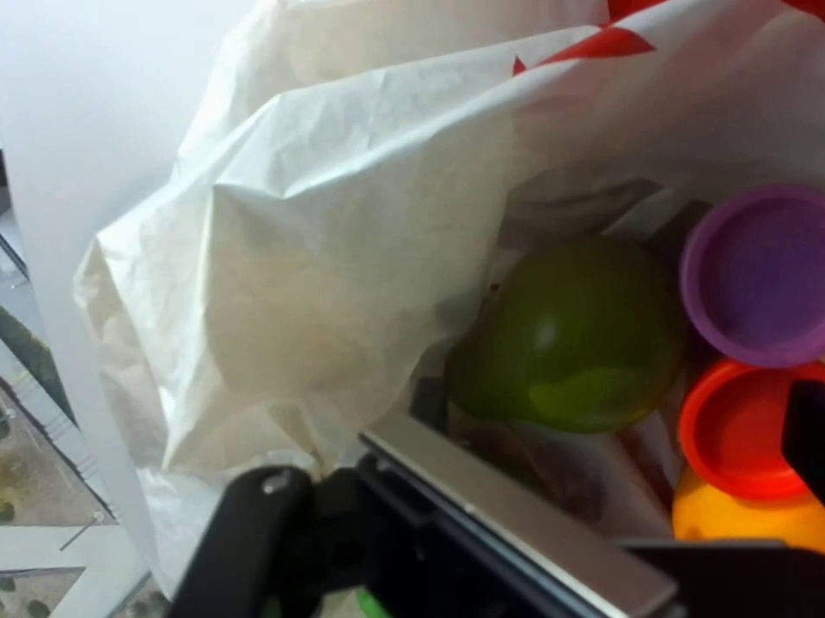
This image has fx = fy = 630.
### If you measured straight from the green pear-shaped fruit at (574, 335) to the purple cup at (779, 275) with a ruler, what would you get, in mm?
About 58 millimetres.

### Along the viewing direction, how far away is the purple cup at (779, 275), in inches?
About 6.8 inches.

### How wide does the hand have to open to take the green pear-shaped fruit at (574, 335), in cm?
About 6.5 centimetres.

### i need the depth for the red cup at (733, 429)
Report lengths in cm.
About 19.8 centimetres.

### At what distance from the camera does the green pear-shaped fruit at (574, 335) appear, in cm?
About 18.0 centimetres.

